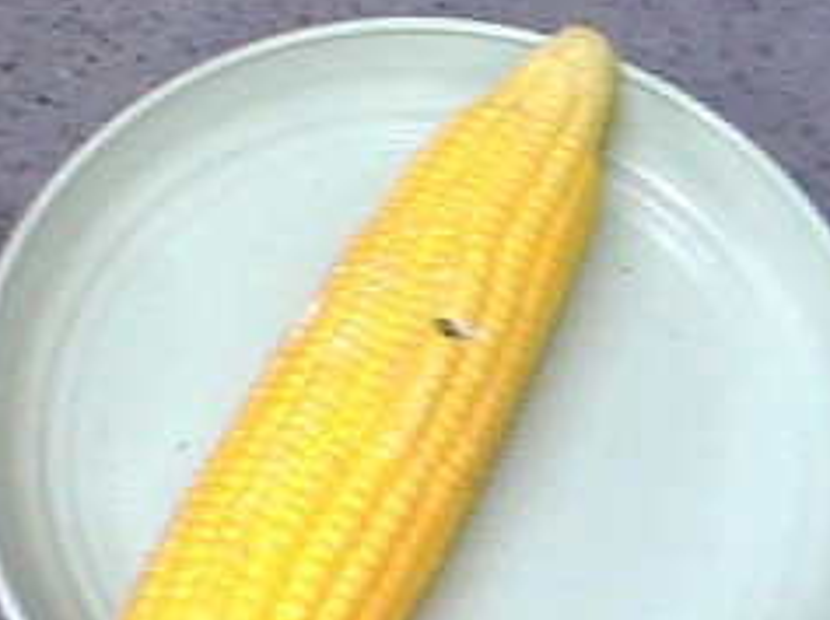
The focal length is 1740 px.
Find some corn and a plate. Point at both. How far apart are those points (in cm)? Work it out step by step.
Corn: pixel (299, 558), depth ~ 32.8 cm
Plate: pixel (695, 492), depth ~ 37.1 cm
Gap across the image ~ 8.7 cm
Depth gap = 37.1 - 32.8 = 4.3 cm
Straight-line distance = sqrt(gap across the image**2 + depth gap**2) = sqrt(8.7**2 + 4.3**2) = 9.7 cm
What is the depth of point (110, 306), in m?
0.40
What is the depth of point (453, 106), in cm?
40.9
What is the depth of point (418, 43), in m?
0.41
